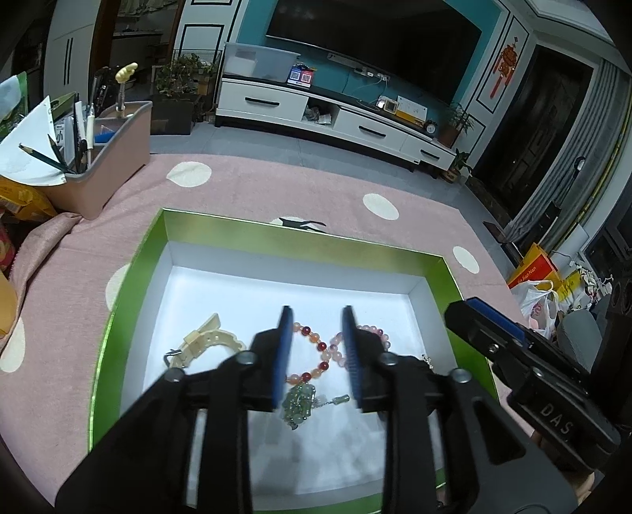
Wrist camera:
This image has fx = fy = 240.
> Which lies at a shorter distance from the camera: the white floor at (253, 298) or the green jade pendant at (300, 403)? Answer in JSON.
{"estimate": "green jade pendant"}
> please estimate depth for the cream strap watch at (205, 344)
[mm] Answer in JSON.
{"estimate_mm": 168}
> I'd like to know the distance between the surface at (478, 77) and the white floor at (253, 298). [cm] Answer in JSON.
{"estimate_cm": 265.7}
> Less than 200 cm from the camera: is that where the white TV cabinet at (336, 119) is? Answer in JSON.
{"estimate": true}
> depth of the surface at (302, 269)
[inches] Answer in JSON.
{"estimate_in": 9.0}
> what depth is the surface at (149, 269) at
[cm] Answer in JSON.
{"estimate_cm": 15.1}
